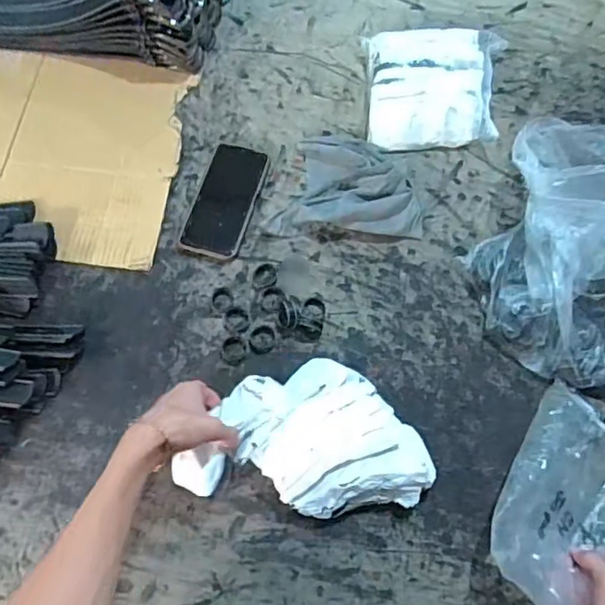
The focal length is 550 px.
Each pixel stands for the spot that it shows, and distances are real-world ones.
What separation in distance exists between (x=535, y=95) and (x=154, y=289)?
59.6 cm

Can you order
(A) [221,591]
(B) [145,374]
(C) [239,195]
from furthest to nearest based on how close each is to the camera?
(C) [239,195], (B) [145,374], (A) [221,591]

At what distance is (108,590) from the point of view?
0.40 m

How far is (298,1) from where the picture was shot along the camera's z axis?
0.86 meters

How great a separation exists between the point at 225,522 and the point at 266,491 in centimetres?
5.5

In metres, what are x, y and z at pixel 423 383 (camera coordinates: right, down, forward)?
(0.144, 0.096, 0.658)

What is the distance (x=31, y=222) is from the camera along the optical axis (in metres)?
0.73

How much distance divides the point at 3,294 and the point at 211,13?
50.9cm

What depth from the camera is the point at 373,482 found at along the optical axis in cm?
57.1

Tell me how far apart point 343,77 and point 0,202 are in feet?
1.69

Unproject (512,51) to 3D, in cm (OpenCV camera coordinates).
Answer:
(30.6, -36.5, 80.7)

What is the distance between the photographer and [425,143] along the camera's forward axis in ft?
2.44

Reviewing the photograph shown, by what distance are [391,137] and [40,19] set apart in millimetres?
578

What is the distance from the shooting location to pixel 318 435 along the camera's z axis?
1.934 feet

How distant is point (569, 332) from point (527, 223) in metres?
0.14

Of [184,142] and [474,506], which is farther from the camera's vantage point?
[184,142]

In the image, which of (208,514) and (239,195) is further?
(239,195)

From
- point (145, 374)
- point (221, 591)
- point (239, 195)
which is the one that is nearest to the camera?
point (221, 591)

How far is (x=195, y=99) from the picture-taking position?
800 millimetres

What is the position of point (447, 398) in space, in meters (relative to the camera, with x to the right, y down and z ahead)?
(0.170, 0.113, 0.649)

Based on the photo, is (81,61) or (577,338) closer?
(577,338)

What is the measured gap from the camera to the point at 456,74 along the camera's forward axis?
749mm

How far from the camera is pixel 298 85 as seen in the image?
0.81 meters
